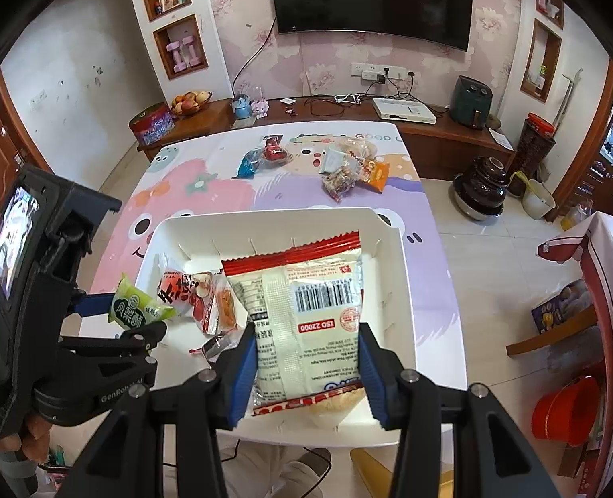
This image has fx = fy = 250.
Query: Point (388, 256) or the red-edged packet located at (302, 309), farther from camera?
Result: Point (388, 256)
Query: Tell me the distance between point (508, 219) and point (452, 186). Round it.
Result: 46 centimetres
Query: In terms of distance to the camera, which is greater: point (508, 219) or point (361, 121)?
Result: Point (508, 219)
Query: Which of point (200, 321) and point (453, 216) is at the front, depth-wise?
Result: Point (200, 321)
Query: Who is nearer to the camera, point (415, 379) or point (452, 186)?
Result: Point (415, 379)
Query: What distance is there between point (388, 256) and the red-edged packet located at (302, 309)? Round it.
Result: 20 centimetres
